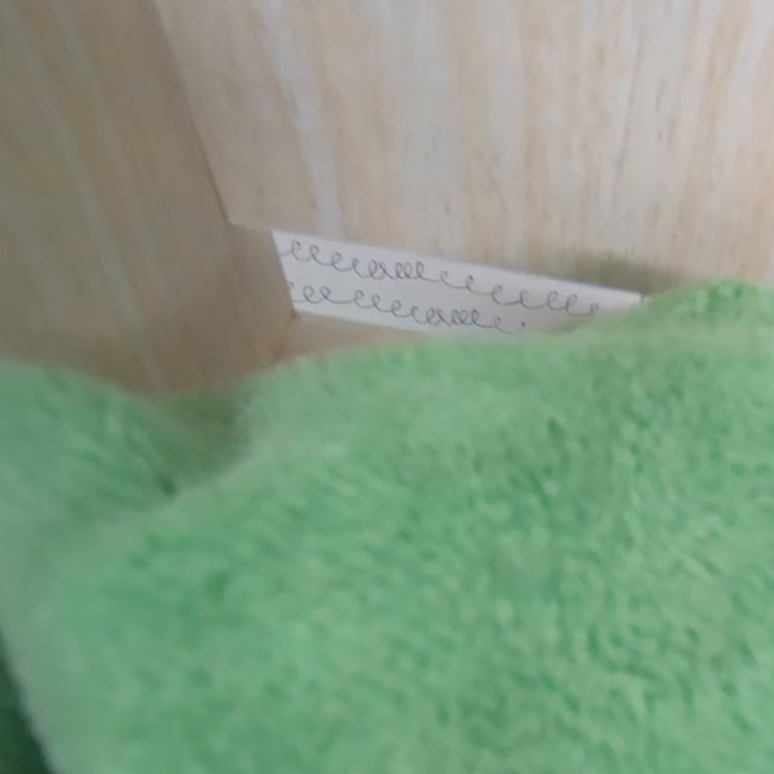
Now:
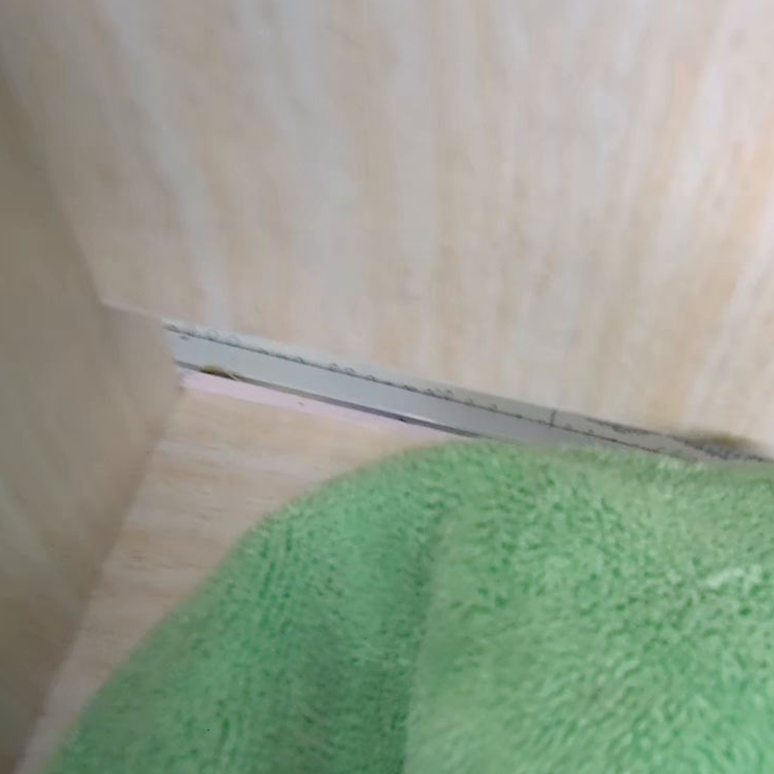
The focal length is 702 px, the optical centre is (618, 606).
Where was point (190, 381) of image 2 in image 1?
[304, 306]
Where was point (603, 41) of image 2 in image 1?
out of view
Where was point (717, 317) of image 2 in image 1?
out of view
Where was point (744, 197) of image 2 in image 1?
out of view
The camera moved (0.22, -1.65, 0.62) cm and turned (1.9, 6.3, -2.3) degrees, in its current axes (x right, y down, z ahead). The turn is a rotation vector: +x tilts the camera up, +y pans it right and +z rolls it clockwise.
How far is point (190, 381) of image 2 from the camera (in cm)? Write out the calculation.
Same point in image 1: (304, 306)
Lens distortion: small, but non-square pixels can throw off triangulation
Estimated depth ~ 13.5 cm
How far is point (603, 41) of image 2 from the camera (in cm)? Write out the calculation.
Same point in image 1: out of view, so can't triangulate
Estimated depth ~ 7.7 cm
